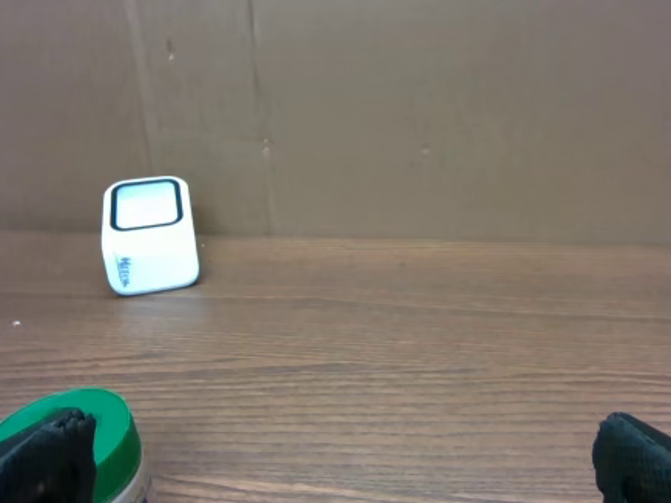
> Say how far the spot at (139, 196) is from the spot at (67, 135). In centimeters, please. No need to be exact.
about 17 cm
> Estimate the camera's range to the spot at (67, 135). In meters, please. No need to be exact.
about 0.64 m
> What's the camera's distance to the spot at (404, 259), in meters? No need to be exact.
about 0.58 m
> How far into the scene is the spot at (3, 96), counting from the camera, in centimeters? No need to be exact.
about 63 cm
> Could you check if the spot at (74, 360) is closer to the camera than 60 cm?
yes
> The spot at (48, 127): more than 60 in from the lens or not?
no
